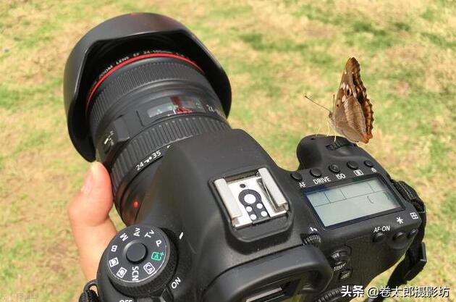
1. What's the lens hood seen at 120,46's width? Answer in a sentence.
A gripper closing on the lens hood seen at 120,46 needs an opening of about 9.8 cm.
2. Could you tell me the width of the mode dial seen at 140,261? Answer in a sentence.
The breadth of the mode dial seen at 140,261 is about 3.5 cm.
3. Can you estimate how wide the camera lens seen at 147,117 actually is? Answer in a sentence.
The real width of the camera lens seen at 147,117 is roughly 8.6 cm.
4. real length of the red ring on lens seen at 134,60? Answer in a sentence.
The object referred to as the red ring on lens seen at 134,60 is roughly 7.1 cm long.
